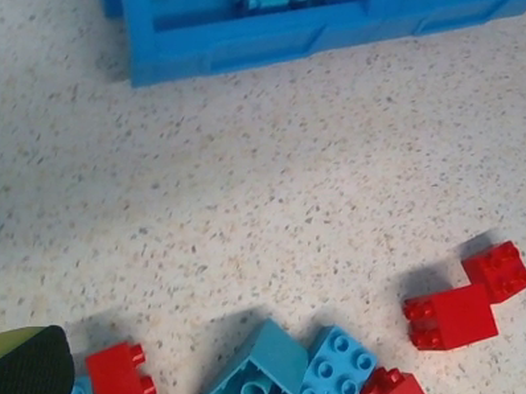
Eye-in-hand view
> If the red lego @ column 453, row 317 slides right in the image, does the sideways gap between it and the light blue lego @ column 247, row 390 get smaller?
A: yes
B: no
B
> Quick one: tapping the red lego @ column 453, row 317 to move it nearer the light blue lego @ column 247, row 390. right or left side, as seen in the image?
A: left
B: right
B
